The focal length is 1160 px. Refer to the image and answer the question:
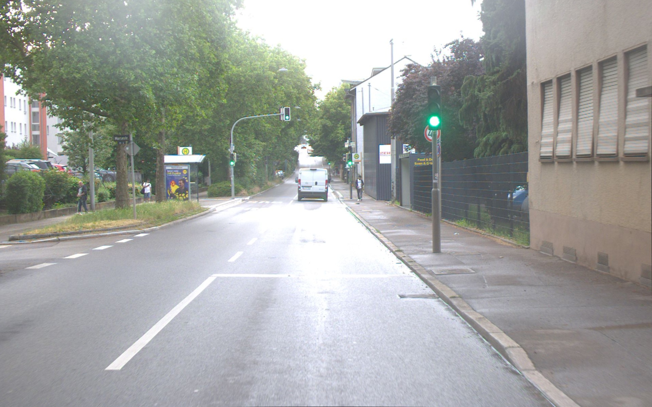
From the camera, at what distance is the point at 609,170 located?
17028 mm

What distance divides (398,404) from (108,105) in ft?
111

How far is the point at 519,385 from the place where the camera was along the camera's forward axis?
877 cm

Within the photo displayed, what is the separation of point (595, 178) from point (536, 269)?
166cm

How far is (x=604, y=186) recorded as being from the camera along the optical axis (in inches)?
681

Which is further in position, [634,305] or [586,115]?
[586,115]

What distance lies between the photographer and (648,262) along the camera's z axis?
1493cm

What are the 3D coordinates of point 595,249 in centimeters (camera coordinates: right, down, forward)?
(421, 78, 1803)

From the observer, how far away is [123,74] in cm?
3694

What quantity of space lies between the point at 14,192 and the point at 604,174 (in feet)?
120

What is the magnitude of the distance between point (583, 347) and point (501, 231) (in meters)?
17.9

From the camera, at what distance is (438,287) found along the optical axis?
54.5ft

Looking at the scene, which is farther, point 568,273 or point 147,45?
point 147,45

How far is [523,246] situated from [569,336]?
12884mm

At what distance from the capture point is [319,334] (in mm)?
11672

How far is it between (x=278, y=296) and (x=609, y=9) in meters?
6.29

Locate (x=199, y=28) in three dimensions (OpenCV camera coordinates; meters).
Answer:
(-4.52, -6.21, 42.41)

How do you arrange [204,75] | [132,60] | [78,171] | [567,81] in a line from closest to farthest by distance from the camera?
[567,81] < [132,60] < [204,75] < [78,171]

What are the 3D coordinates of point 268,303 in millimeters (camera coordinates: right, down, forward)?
(-698, 1292, 14574)

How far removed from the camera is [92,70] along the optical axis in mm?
35652

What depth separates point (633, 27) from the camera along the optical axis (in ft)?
50.7

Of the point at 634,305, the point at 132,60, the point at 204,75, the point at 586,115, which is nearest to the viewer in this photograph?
the point at 634,305

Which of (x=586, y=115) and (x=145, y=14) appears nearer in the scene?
(x=586, y=115)
